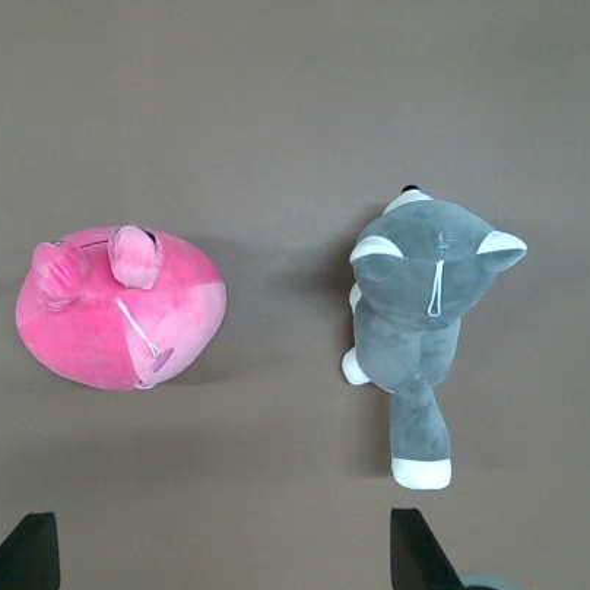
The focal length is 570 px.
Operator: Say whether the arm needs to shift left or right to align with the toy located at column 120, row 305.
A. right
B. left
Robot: B
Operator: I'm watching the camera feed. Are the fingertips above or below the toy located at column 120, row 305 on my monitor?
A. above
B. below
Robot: B
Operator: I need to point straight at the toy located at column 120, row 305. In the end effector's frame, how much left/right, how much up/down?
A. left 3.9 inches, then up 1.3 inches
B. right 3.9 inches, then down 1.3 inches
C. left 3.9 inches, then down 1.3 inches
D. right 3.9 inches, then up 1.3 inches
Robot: A
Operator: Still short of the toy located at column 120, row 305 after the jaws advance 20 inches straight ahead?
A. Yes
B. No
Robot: B
